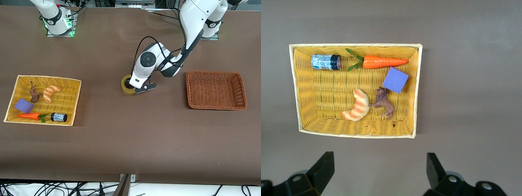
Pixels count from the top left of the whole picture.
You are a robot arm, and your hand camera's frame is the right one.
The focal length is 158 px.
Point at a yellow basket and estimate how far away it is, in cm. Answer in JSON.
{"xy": [298, 94], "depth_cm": 49.5}
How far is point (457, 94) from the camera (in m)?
0.533
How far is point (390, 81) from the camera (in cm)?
47.2
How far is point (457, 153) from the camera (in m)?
0.577
